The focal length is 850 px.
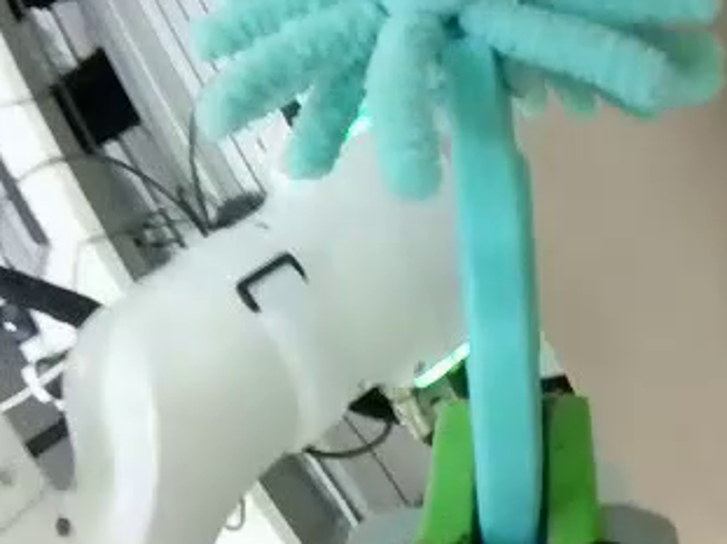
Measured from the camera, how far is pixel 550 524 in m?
0.114

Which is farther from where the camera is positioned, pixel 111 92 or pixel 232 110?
pixel 111 92

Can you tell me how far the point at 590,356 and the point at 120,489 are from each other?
0.667 ft

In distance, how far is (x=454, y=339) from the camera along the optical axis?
0.453 meters

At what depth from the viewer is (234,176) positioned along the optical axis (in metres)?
0.705

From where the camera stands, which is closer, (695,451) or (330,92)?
(330,92)

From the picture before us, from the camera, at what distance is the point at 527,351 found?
0.113 meters

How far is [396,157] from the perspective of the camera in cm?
10.9

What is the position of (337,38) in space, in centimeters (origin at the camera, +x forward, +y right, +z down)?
(11.7, -0.4, -3.3)

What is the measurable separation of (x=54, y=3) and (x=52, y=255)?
0.251m

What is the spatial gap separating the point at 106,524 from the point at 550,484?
0.271 m

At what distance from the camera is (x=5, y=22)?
73.3cm

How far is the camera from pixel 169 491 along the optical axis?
0.343 m

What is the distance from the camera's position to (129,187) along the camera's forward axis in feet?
2.580

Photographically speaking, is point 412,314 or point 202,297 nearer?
point 202,297

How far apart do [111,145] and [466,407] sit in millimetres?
713

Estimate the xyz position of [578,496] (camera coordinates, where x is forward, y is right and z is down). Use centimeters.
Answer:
(11.6, 3.1, 3.3)
